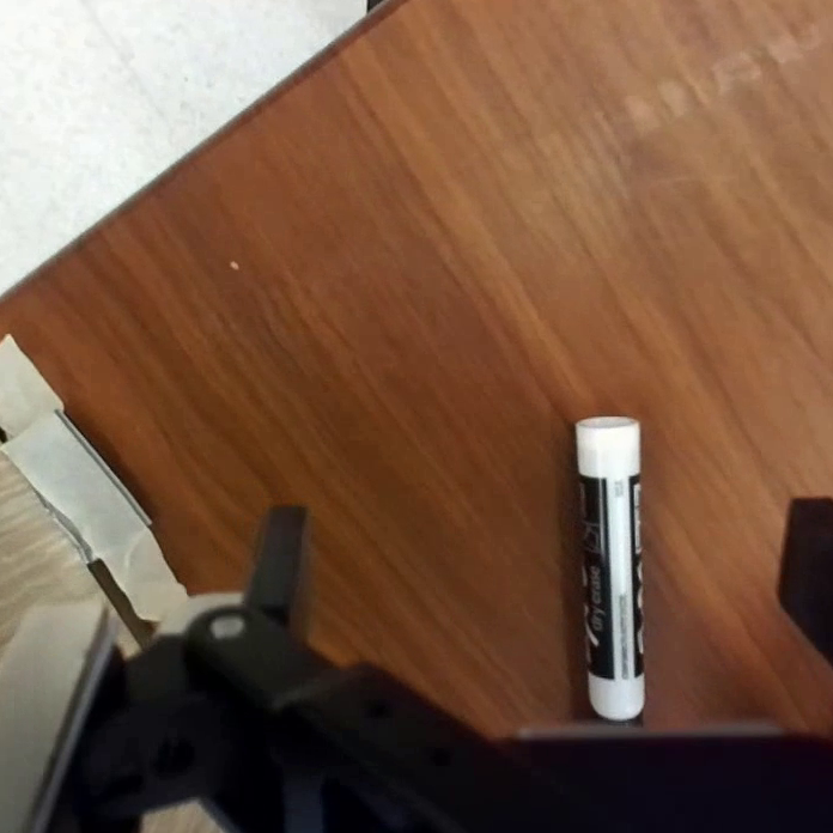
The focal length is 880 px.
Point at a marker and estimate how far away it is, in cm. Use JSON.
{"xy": [607, 432], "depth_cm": 24.8}
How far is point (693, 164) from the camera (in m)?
0.250
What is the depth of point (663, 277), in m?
0.257
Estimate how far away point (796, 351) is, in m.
0.257
